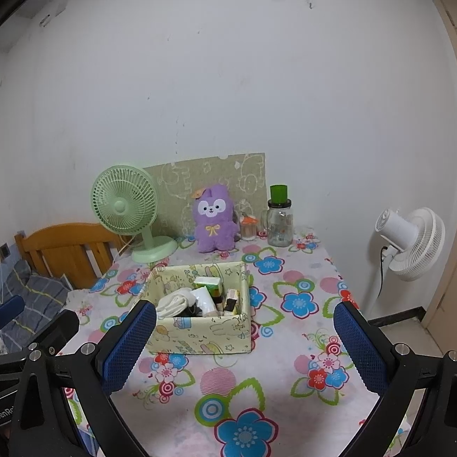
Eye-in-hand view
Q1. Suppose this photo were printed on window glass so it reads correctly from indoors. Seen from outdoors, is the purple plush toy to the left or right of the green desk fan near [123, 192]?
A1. left

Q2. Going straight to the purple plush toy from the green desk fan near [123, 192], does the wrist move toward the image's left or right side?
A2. right

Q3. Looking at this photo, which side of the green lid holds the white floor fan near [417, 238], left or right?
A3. right

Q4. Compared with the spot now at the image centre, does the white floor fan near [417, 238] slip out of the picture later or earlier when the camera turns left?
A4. earlier

